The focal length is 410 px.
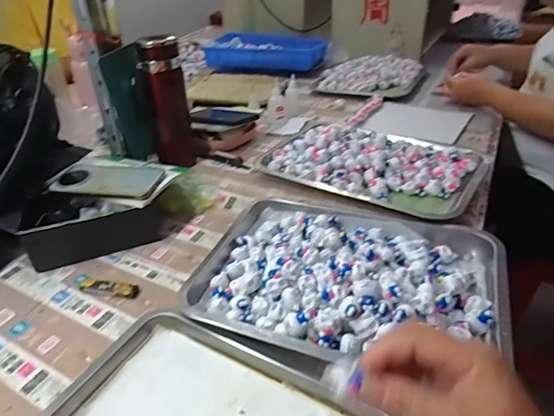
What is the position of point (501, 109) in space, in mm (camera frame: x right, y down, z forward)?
(459, -203, 870)

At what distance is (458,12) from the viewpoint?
1.579 meters

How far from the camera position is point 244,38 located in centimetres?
139.1

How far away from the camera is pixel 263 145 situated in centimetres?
84.2

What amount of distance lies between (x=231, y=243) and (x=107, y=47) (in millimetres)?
394

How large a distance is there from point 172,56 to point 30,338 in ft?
1.519

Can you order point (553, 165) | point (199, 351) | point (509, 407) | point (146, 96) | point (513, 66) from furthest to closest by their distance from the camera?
point (513, 66) → point (553, 165) → point (146, 96) → point (199, 351) → point (509, 407)

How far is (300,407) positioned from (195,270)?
0.217 metres

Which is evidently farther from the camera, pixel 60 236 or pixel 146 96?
pixel 146 96

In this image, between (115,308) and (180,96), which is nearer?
(115,308)

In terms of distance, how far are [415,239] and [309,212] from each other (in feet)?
0.507

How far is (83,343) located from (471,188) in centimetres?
57.9

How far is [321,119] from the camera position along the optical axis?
37.32 inches

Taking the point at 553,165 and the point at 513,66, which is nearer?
the point at 553,165

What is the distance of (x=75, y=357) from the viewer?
17.86 inches

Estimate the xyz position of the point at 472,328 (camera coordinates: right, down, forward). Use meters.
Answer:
(0.199, 0.123, 0.432)

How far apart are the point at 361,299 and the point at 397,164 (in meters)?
0.318

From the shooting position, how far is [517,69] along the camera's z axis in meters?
0.991

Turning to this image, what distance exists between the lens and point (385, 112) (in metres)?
0.957

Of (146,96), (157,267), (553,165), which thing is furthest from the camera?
(553,165)

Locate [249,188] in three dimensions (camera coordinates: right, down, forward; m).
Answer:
(-0.048, -0.033, 0.701)

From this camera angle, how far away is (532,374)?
1.221m

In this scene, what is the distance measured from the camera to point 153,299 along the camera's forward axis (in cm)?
52.7
